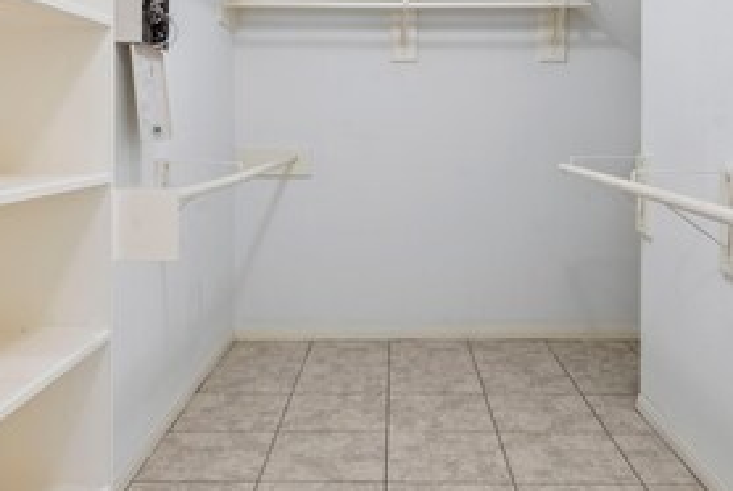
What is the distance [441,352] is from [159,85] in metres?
2.01

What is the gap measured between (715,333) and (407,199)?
1879mm

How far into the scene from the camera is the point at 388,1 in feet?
11.2

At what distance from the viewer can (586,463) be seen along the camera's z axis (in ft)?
8.13

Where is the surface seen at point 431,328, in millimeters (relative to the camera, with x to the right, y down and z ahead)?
(342, 408, 3889)

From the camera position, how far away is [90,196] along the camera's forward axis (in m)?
1.42

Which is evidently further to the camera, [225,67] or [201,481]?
[225,67]

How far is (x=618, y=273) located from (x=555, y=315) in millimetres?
397

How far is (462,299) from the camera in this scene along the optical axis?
3.87 m

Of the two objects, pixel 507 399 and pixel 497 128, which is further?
pixel 497 128

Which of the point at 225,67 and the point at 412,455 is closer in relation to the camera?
the point at 412,455

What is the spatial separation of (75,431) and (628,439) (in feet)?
6.30

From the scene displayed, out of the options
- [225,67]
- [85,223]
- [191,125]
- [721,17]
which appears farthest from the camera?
[225,67]

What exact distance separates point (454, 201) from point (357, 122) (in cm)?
66

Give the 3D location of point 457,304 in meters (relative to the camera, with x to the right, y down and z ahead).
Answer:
(0.48, 0.29, 3.87)

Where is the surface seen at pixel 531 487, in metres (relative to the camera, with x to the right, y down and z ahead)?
(0.50, 0.71, 2.32)

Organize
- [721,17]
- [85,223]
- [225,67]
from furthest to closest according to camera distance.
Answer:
[225,67]
[721,17]
[85,223]

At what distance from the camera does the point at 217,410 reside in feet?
9.70

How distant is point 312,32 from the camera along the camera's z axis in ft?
12.0

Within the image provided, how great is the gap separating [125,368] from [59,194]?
110 centimetres

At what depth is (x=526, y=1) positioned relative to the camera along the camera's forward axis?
11.2ft

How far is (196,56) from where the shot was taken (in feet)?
9.78

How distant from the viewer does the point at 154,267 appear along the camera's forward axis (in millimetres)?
2580
